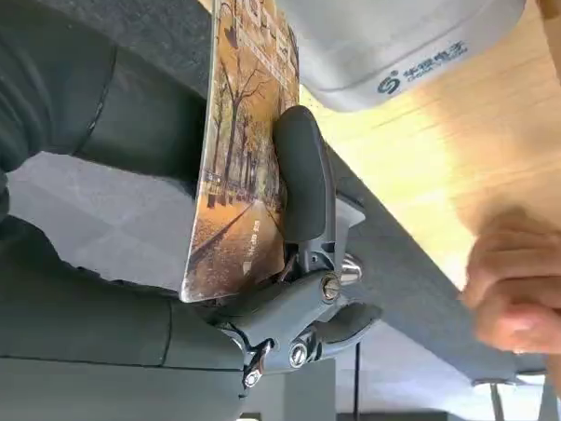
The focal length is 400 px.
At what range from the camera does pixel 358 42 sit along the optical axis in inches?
6.20

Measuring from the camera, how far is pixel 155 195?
64.78 inches

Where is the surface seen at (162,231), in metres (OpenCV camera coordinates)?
(-0.548, 0.098, 1.882)

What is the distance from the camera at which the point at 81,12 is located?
1013mm

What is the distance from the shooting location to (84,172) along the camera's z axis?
1.567 meters

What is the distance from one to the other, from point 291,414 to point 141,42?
1.081 meters

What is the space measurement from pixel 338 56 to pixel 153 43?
104.3 cm

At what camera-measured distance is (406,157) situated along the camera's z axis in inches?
9.40

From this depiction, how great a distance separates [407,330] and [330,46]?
2714mm

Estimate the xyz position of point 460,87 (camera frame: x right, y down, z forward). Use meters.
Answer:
(0.087, -0.060, 0.193)

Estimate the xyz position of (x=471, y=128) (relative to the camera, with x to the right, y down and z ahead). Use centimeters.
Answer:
(10.2, -4.4, 21.3)

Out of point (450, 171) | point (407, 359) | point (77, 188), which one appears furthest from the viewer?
point (407, 359)

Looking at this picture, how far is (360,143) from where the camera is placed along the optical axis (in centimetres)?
23.5

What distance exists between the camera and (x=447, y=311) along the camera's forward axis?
90.23 inches

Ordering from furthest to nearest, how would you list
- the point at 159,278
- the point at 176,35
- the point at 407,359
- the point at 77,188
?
the point at 407,359 → the point at 159,278 → the point at 77,188 → the point at 176,35

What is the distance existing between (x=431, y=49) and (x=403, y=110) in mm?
53

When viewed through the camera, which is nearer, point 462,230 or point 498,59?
point 498,59

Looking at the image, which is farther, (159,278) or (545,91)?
(159,278)

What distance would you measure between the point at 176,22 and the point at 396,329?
7.429 feet

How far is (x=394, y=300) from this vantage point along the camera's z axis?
2230 mm

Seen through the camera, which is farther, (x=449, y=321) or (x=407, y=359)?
(x=407, y=359)

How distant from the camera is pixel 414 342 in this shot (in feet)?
9.195

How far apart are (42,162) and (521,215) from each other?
167.3 cm
